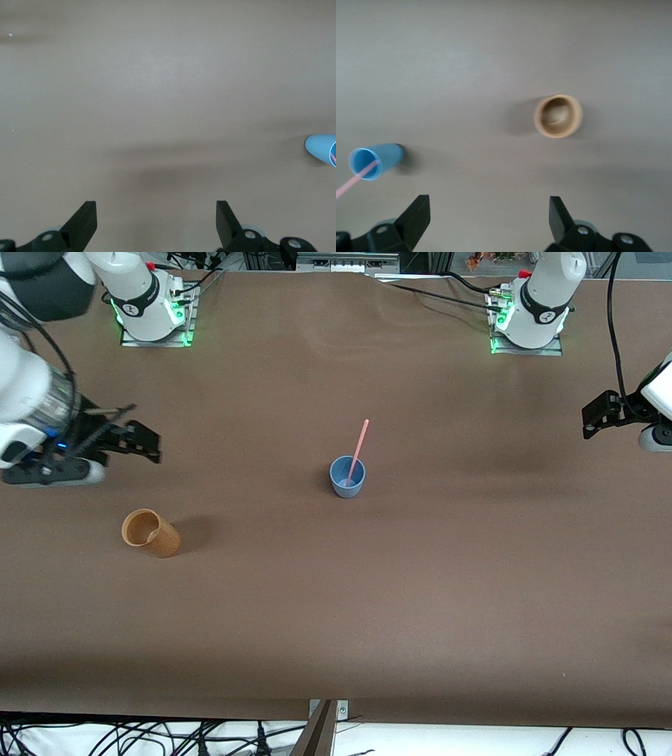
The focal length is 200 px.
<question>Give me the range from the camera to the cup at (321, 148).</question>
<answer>504mm</answer>
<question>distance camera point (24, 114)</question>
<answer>547mm</answer>
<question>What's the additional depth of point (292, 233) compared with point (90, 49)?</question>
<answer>96mm</answer>
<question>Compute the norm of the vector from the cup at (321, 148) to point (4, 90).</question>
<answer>832mm</answer>
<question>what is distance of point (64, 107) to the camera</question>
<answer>545mm</answer>
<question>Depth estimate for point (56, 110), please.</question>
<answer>546mm</answer>
